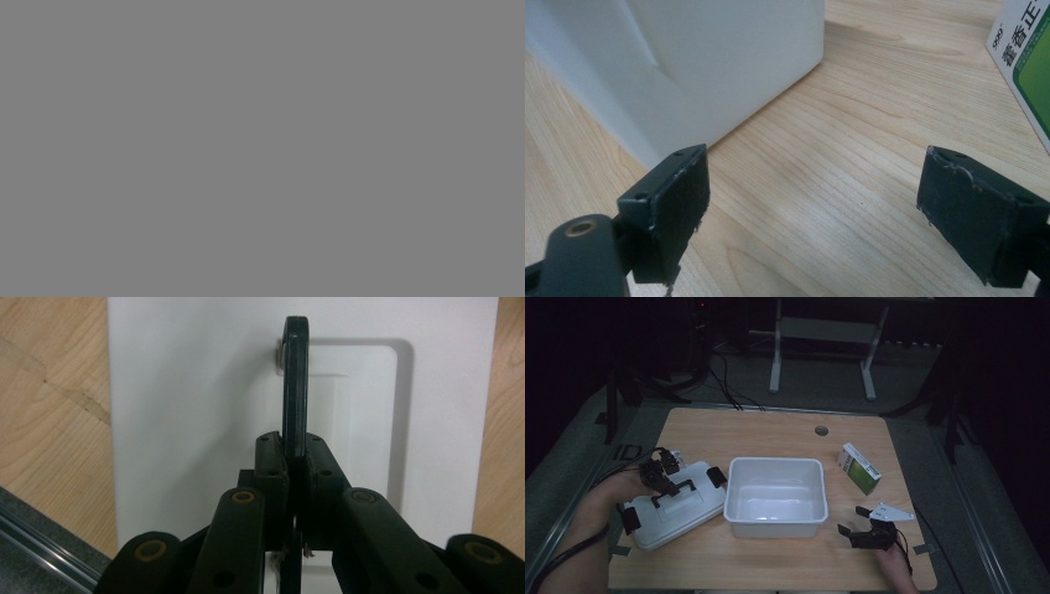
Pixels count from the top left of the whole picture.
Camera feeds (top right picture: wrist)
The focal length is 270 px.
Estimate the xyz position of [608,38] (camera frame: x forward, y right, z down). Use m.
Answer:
(0.099, -0.066, -0.040)

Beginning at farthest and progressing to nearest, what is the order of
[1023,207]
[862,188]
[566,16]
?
[862,188]
[566,16]
[1023,207]

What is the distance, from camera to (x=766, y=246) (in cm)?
12.6

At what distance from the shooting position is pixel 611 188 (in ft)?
0.525

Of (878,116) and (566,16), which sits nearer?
(566,16)

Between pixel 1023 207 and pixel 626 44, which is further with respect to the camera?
pixel 626 44

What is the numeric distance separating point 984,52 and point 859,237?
19.0cm

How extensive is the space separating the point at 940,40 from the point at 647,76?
0.761 ft

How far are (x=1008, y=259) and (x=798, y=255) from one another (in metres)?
0.078

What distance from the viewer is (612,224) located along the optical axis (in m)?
0.061

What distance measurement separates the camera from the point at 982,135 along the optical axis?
0.513 feet

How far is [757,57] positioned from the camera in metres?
0.160

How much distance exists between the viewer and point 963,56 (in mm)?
211

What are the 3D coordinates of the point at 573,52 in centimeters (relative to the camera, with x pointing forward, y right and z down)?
(9.5, -7.6, -3.4)

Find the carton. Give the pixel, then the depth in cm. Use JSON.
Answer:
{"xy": [1026, 68], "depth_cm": 16.3}

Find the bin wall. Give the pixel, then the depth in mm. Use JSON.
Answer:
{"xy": [730, 56], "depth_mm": 145}

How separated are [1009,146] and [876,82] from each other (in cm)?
9.1

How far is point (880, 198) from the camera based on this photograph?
0.448 ft

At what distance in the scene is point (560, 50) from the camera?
0.307ft
